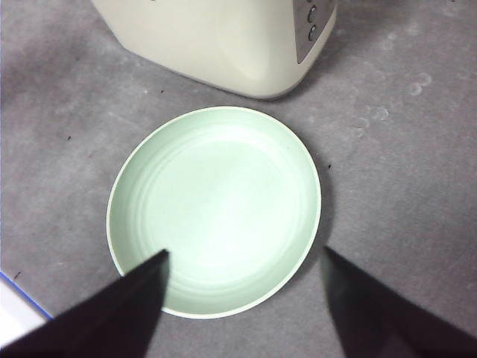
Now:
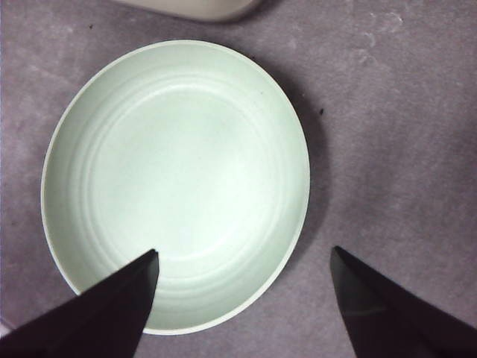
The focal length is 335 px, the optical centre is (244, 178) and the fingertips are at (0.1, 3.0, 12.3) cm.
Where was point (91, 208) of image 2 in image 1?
[142, 220]
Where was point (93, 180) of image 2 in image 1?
[148, 199]
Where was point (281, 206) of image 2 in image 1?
[296, 229]
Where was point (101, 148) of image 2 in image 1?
[159, 175]
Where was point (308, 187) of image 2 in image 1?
[319, 215]
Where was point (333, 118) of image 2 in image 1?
[337, 172]
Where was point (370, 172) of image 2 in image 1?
[363, 211]
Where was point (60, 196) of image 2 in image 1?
[122, 207]
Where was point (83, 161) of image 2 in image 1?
[142, 184]
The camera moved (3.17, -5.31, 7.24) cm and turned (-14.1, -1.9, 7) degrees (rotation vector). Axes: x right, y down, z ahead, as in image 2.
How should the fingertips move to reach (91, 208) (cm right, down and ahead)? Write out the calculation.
Match in image 1: (142, 220)
Lens distortion: small
Corrected for the turn = (142, 220) rotated by (14.1, 1.9, -7) degrees = (155, 149)
Disparity in x = 155 - 91 = 64 px
Pixels from centre = 155 - 244 = -89 px
Depth = (focal length · move right - pixels from centre · move ahead) / disparity = (335 · 3.17 - (-89) · 7.24) / 64 = (1061.95 - (-644.36)) / 64 = 1706.31 / 64 = 26.7 cm
Right of the camera = (x - centre x) · depth / focal length = (91 - 244) · 26.7 / 335 = -12.2 cm
Down from the camera = (y - centre y) · depth / focal length = (208 - 178) · 26.7 / 335 = 2.4 cm
Offset = (right, down, depth) - fingertips = (-12.2, 2.4, 26.7) - (0.1, 3.0, 12.3) = (-12.3, -0.6, 14.4) cm
Between the fingers? no
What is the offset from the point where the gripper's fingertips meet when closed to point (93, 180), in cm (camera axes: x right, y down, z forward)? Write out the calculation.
Match in image 1: (148, 199)
Lens distortion: small
Corrected for the turn = (148, 199) rotated by (14.1, 1.9, -7) degrees = (157, 127)
Disparity in x = 157 - 93 = 64 px
Pixels from centre = 157 - 244 = -87 px
Depth = (focal length · move right - pixels from centre · move ahead) / disparity = (335 · 3.17 - (-87) · 7.24) / 64 = (1061.95 - (-629.88)) / 64 = 1691.83 / 64 = 26.4 cm
Right of the camera = (x - centre x) · depth / focal length = (93 - 244) · 26.4 / 335 = -11.9 cm
Down from the camera = (y - centre y) · depth / focal length = (180 - 178) · 26.4 / 335 = 0.2 cm
Offset = (right, down, depth) - fingertips = (-11.9, 0.2, 26.4) - (0.1, 3.0, 12.3) = (-12.0, -2.8, 14.1) cm
Between the fingers? no
